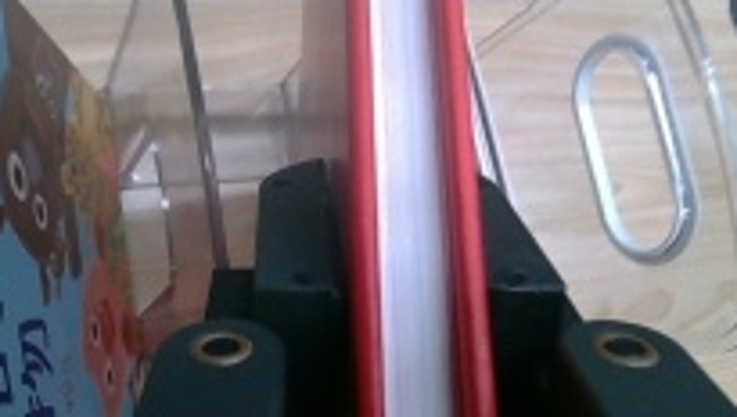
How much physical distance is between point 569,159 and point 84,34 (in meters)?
0.220

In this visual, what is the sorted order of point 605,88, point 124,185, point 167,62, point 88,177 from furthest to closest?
point 605,88 → point 124,185 → point 88,177 → point 167,62

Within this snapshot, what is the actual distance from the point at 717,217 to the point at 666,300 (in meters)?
0.037

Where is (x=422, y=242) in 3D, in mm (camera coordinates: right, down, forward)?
(5, 3, 76)

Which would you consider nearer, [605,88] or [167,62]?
[167,62]

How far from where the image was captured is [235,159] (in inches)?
13.38

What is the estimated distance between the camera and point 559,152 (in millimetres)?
356

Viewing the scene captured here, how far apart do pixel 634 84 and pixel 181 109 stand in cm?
19.3

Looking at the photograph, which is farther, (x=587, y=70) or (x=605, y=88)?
(x=605, y=88)

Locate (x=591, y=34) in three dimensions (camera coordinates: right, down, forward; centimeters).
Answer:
(8.3, -6.5, 30.2)

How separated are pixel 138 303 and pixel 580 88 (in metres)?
0.186

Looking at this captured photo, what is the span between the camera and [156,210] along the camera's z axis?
31.5cm

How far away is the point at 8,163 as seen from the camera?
0.178 meters

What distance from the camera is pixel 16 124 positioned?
0.188 metres

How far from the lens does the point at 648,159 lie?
323 mm

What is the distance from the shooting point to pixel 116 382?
0.804 ft

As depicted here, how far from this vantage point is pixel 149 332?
0.278 metres
